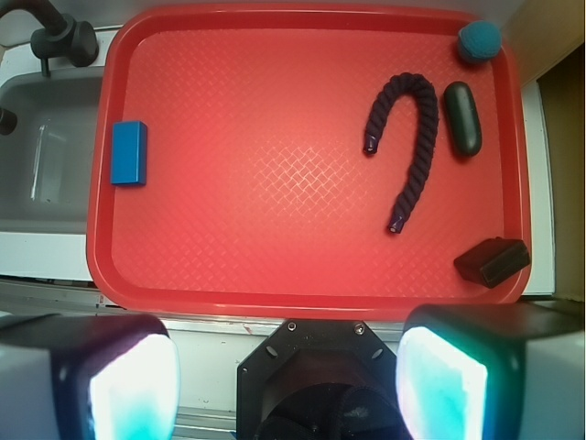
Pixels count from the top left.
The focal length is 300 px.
Distance of the dark grey capsule at pixel [462, 116] from the lens, in centimetres?
27.6 cm
Looking at this photo, what's the depth of the blue block at pixel [128, 151], in centimetres?
28.6 cm
Report the depth value at the blue ball at pixel [480, 41]. I need it in centimetres.
27.5 cm
Estimate the distance from the camera to the point at [516, 37]. I need it in centimetres.
28.3 cm
Estimate how far the black box at pixel [492, 262] lies from the blue block at pixel [128, 151] in the physical scene. I need it in centimetres.
33.7 cm
